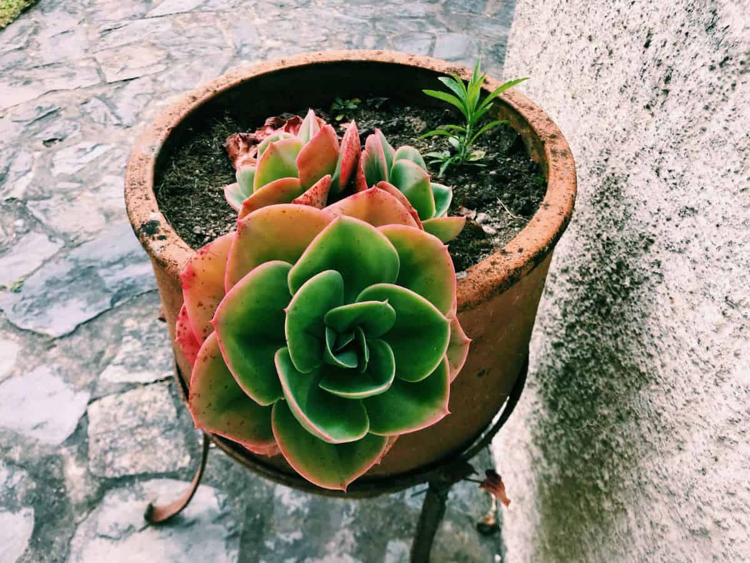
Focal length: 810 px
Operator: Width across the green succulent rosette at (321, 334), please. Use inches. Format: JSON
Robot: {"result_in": 5.0}
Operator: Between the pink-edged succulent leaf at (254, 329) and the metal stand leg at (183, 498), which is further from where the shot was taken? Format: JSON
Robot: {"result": "metal stand leg"}
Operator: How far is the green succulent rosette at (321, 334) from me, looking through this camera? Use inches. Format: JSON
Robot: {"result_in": 14.6}
